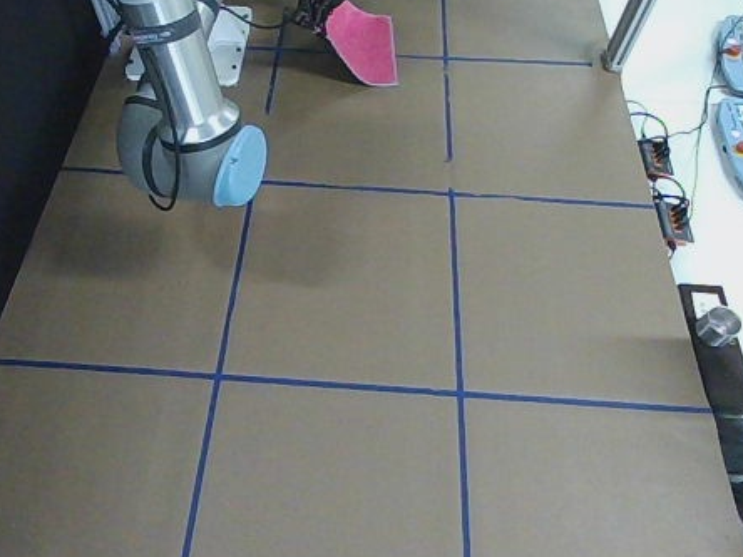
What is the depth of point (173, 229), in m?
1.187
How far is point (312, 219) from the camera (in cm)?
119.5
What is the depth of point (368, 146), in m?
1.310
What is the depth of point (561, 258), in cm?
115.5
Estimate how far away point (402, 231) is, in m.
1.185
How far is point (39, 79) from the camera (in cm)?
134.1
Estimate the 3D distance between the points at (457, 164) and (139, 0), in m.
0.762
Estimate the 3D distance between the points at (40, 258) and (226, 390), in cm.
44.4
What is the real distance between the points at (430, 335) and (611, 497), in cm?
35.5
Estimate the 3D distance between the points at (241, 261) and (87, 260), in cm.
28.6
